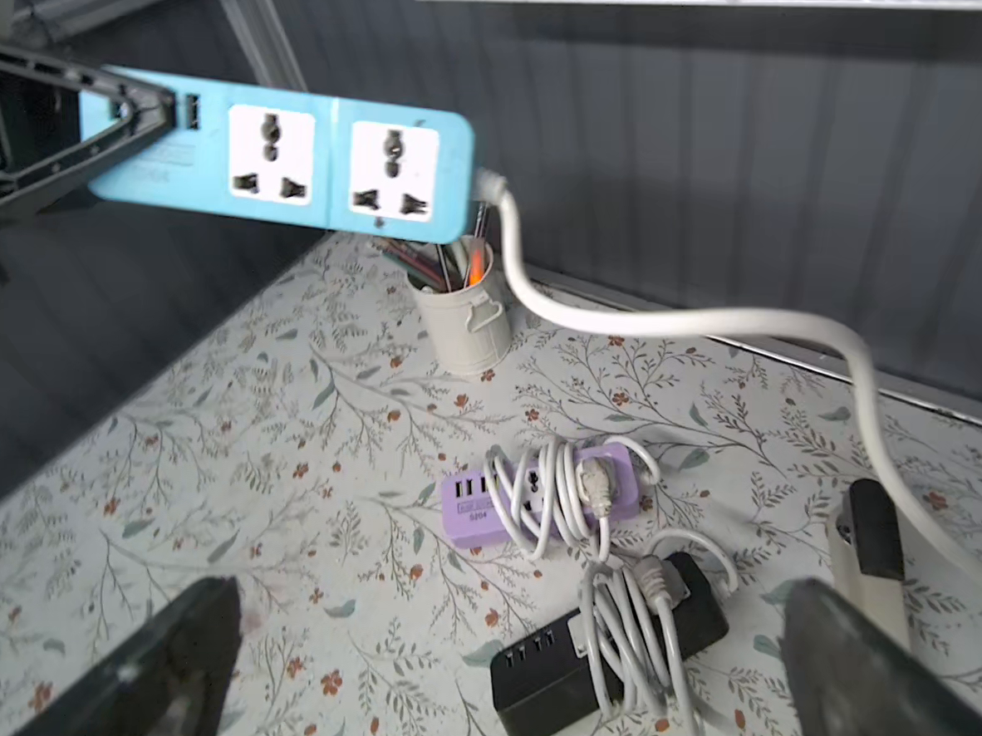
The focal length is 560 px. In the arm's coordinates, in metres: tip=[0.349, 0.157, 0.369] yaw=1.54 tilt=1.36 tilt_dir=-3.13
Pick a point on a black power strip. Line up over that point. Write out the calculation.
Black power strip: at (542, 687)
Where the gripper would land: below the image
Error right in the image ≈ -0.035 m
Error up in the image ≈ 0.088 m
Image right, in the arm's axes = (cos(yaw), sin(yaw)) = (cos(1.54), sin(1.54)) = (0.031, 1.000)
Image up, in the arm's axes = (-sin(yaw), cos(yaw)) = (-1.000, 0.031)
Move = error right × image right + error up × image up = -0.035 × (0.031, 1.000) + 0.088 × (-1.000, 0.031) = (-0.089, -0.032) m
Goal = tip + move = (0.349, 0.157) + (-0.089, -0.032) = (0.260, 0.125) m
Distance to move = √((-0.089)² + (-0.032)²) = 0.095 m
Already lined up (within 0.02 m)? 0.095 ≥ 0.02, so no
